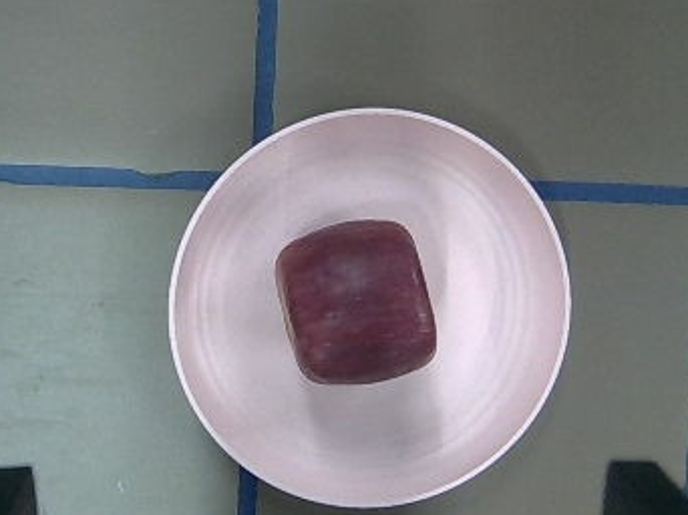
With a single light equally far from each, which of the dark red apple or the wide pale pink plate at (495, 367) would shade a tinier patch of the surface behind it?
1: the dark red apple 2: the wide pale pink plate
1
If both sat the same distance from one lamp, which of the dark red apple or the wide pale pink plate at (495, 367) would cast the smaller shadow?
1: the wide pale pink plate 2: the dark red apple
2
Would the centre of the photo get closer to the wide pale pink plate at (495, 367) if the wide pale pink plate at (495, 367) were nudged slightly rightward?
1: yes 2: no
2
